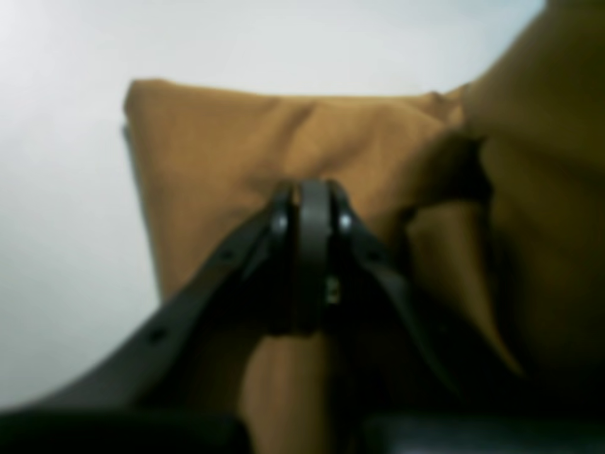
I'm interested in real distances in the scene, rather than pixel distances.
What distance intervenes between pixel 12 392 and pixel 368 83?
0.563 feet

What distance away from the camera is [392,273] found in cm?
8.2

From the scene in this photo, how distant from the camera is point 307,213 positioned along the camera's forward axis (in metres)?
0.097

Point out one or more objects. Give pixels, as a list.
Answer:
- T-shirt (221, 145)

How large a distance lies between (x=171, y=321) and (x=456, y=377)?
5.2cm

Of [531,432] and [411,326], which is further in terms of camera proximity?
[411,326]

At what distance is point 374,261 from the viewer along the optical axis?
0.087m

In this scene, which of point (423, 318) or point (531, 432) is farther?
point (423, 318)

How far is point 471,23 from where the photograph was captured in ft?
0.784

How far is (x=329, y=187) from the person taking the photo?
0.109 metres

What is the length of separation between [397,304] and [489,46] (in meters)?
0.263

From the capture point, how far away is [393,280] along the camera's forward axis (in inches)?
3.13

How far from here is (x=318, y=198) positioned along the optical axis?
3.94 inches

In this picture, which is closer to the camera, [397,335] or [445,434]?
[445,434]

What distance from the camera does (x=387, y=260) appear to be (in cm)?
8.7

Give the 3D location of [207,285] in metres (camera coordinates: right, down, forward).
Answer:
(-0.021, 0.013, 0.077)

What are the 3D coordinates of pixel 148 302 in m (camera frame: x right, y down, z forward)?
(-0.043, 0.021, 0.095)

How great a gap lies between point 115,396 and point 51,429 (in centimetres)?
1.4
